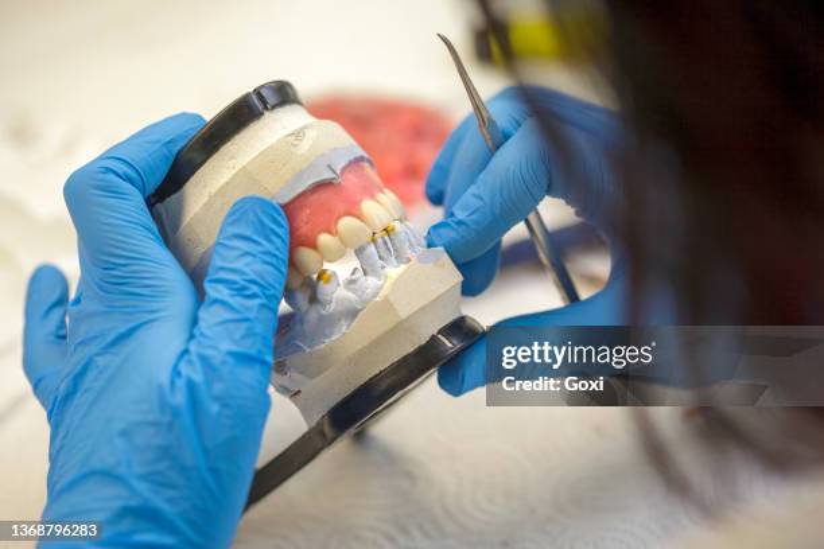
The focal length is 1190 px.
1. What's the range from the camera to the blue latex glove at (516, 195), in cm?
Around 34.8 centimeters
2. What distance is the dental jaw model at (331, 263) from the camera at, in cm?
Around 33.1 centimeters
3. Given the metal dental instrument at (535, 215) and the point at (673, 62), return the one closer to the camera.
The point at (673, 62)
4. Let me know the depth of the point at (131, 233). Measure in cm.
Around 32.3 centimeters
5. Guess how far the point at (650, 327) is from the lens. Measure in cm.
Around 33.6 centimeters
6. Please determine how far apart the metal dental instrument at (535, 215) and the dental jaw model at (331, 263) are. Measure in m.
Around 0.070 meters
